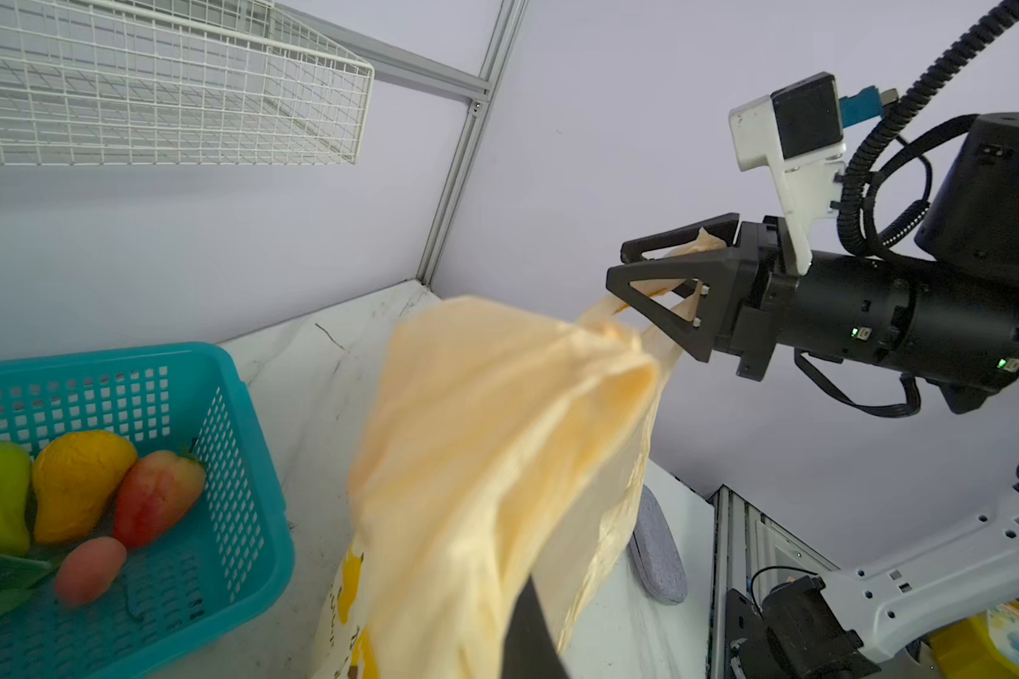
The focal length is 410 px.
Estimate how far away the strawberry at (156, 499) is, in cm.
34.5
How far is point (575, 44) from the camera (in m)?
0.687
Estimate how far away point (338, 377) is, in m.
0.601
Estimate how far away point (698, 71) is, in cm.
61.5
